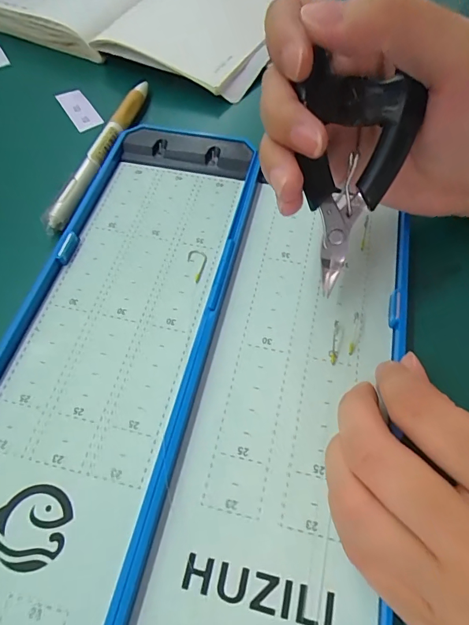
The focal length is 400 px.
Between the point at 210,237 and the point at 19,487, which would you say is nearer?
the point at 19,487

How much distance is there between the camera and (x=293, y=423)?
0.169 m

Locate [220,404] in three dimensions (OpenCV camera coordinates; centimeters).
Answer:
(-0.6, 4.0, 17.4)

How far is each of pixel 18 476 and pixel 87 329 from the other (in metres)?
0.068

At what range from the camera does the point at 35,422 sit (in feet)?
0.562

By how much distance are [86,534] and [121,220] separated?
156 millimetres

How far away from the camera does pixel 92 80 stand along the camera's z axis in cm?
33.7

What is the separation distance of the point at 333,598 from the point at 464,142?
172 millimetres

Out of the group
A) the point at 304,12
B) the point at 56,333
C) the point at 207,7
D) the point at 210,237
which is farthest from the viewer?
the point at 207,7

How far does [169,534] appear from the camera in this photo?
0.148 m

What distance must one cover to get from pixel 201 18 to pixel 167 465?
383 millimetres

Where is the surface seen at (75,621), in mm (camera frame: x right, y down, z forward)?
(-54, 105, 136)

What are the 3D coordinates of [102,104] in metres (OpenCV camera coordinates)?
(-0.116, -0.183, 0.353)

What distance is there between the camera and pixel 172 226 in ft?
0.738

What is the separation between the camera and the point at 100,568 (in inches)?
5.66

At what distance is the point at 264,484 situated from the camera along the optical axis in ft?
0.515

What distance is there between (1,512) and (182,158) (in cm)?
20.4

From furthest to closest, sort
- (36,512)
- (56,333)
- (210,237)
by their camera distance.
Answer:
1. (210,237)
2. (56,333)
3. (36,512)

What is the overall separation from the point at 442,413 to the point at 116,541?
0.123 metres

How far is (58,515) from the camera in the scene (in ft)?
0.504

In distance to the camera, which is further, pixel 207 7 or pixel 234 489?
pixel 207 7

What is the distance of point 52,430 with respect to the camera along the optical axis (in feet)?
0.557

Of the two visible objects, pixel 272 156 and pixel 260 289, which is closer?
pixel 272 156
